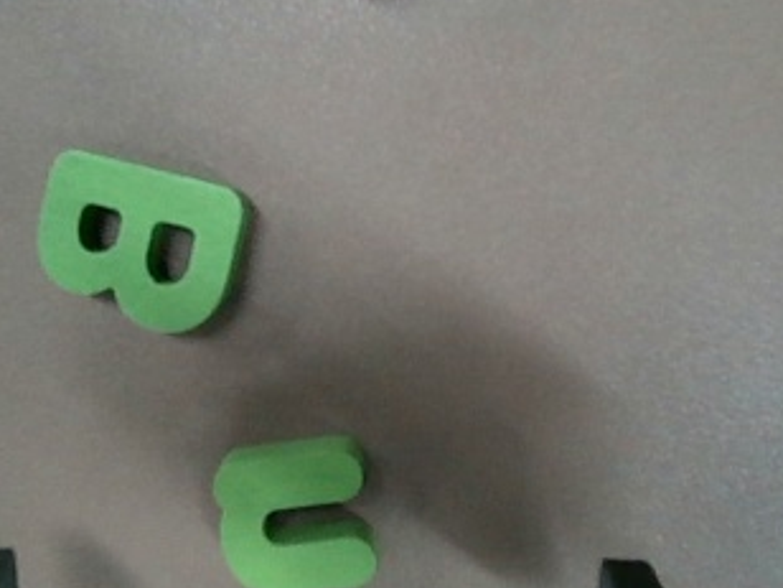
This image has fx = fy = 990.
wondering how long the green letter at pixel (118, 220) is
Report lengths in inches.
1.2 in
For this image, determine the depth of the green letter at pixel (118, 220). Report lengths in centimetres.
15.8 cm
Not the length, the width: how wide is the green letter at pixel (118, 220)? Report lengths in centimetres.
2.2 cm
